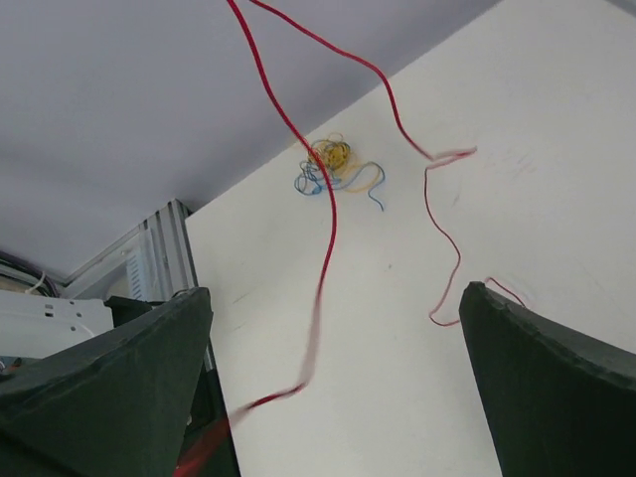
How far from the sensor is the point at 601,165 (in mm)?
467

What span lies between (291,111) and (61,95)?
33.5 cm

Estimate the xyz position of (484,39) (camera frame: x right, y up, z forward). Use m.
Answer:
(0.250, 0.298, 0.629)

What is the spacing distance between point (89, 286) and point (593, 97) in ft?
2.814

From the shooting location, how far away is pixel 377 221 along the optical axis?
0.574 meters

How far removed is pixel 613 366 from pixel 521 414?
0.103ft

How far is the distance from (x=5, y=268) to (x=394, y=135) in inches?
27.57

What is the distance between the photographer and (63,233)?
774 millimetres

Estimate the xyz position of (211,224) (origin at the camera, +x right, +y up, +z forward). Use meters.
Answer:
(-0.177, 0.024, 0.727)

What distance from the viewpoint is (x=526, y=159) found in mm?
513

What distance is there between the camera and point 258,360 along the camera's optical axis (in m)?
0.565

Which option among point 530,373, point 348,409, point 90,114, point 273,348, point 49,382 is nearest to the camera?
point 49,382

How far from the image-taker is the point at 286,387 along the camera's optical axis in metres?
0.528

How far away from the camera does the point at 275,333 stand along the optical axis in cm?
57.1

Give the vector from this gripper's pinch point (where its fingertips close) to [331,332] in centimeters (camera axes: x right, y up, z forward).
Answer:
(1.1, -9.8, 38.3)

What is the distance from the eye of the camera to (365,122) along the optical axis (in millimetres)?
665

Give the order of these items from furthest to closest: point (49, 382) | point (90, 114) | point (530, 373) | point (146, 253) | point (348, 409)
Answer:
1. point (146, 253)
2. point (90, 114)
3. point (348, 409)
4. point (530, 373)
5. point (49, 382)

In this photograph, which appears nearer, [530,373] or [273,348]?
[530,373]

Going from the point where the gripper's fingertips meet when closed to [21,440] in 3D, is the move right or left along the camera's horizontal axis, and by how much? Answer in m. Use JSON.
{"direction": "left", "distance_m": 0.048}

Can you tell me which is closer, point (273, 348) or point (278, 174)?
point (273, 348)

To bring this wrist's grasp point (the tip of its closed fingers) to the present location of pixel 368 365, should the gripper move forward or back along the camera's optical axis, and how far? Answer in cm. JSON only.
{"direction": "forward", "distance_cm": 34.3}

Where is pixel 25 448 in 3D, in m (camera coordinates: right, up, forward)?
(-0.042, -0.030, 0.063)

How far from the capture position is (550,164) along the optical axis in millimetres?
496

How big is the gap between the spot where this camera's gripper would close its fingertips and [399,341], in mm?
362

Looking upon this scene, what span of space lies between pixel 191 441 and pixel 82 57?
518 mm

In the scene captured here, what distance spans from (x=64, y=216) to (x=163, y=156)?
20.3cm
